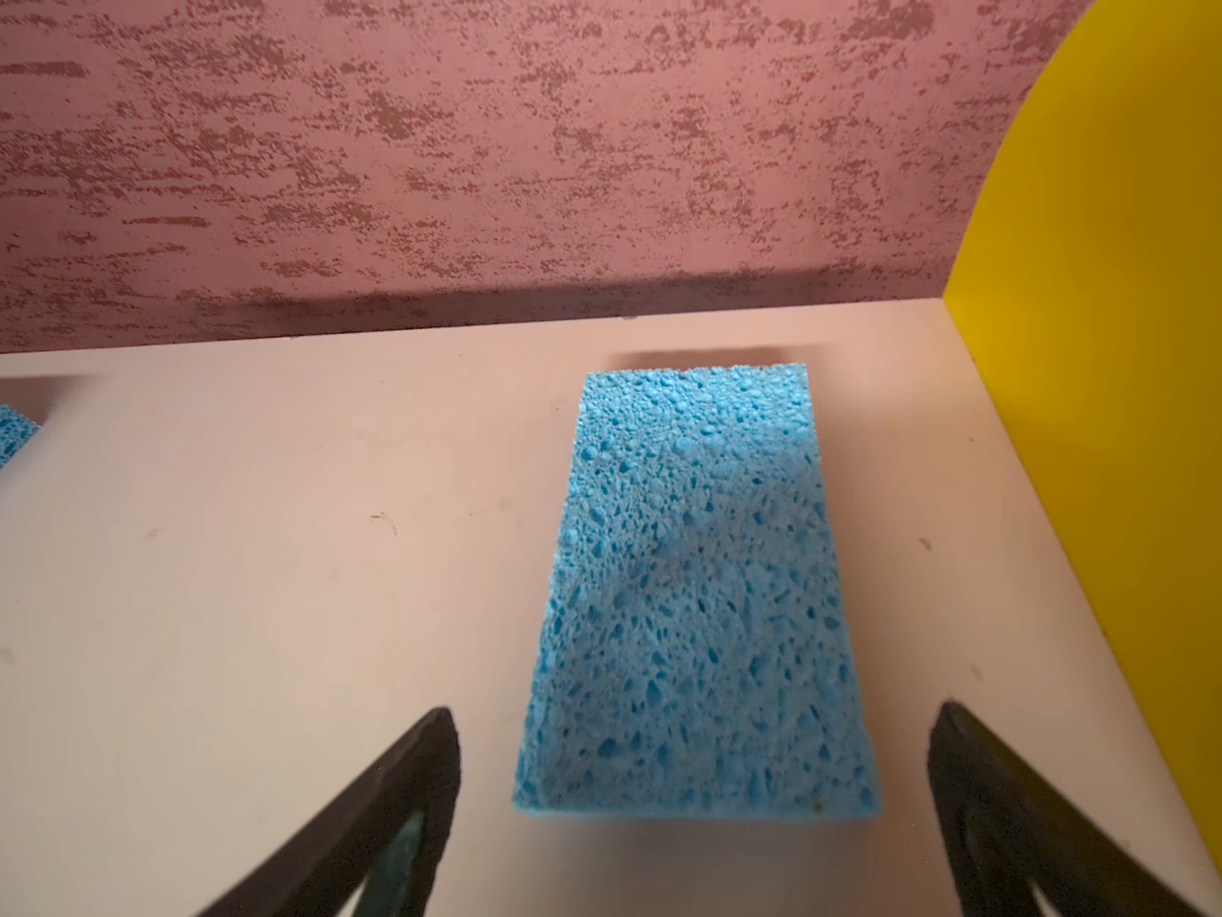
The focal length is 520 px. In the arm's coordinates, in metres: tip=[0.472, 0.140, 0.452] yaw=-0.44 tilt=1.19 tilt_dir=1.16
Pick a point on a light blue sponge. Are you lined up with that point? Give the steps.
Light blue sponge: at (697, 704)
Going straight down, the gripper lands at: (695, 766)
Offset right in the picture ~ 0.001 m
Offset up in the picture ~ 0.012 m
Picture right, in the arm's axes = (cos(yaw), sin(yaw)) = (cos(-0.44), sin(-0.44)) = (0.905, -0.426)
Picture up, in the arm's axes = (-sin(yaw), cos(yaw)) = (0.426, 0.905)
Move = offset right * picture right + offset up * picture up = 0.001 * (0.905, -0.426) + 0.012 * (0.426, 0.905) = (0.006, 0.010) m
Goal = tip + move = (0.472, 0.140) + (0.006, 0.010) = (0.478, 0.150) m
Length of the move = sqrt(0.006**2 + 0.010**2) = 0.012 m
Lined up (within 0.02 m)? 0.012 < 0.02, so yes
